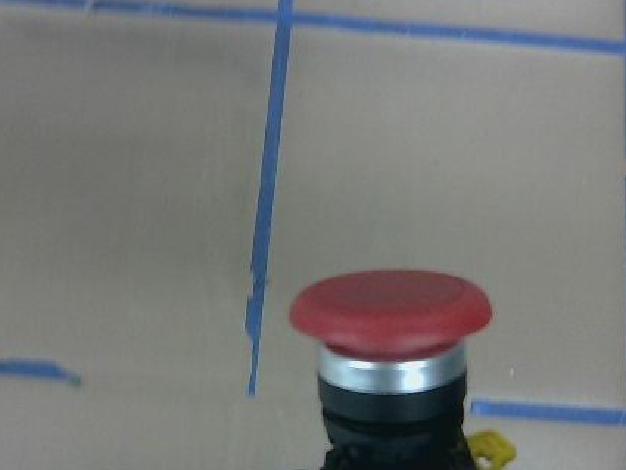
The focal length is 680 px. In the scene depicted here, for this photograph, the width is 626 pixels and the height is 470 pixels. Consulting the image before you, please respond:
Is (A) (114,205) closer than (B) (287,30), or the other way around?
(A) (114,205)

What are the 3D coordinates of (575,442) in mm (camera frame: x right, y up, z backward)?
(162, -128, -409)

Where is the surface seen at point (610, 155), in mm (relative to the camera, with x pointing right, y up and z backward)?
(204, 55, -462)

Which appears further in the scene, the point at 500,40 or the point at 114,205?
the point at 500,40

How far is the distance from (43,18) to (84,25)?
30mm

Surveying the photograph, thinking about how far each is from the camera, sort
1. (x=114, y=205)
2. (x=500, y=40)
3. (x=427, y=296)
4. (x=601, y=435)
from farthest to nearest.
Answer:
(x=500, y=40) → (x=114, y=205) → (x=601, y=435) → (x=427, y=296)

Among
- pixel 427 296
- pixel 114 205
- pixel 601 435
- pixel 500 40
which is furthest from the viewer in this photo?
pixel 500 40

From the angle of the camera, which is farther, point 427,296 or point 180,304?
point 180,304

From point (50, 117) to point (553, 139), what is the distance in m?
0.344

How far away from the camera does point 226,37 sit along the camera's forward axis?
1.612 feet

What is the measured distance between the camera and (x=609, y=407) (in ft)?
1.360

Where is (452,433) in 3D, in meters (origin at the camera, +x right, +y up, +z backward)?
(0.029, -0.041, -0.139)

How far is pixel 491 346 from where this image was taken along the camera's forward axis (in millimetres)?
427

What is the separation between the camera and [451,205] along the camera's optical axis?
0.454m

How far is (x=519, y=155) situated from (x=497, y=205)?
0.040 metres

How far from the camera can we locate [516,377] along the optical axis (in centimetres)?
42.1

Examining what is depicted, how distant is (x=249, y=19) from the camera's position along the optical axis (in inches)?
19.49

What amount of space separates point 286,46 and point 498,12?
0.155 m

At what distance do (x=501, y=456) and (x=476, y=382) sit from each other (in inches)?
10.57

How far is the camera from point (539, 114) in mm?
472

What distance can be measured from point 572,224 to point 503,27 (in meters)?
0.153

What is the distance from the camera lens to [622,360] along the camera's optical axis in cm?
42.3

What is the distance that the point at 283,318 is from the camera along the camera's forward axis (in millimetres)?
434
